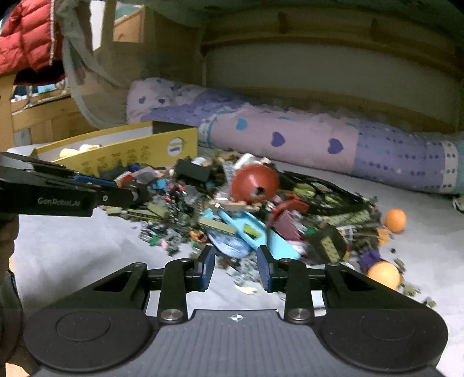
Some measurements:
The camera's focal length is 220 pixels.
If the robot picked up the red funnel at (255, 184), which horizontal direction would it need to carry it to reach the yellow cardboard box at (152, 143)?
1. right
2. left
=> 2.
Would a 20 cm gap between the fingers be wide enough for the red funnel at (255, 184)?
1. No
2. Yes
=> 2.
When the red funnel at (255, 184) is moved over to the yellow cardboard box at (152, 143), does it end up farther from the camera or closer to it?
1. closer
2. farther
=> 2.
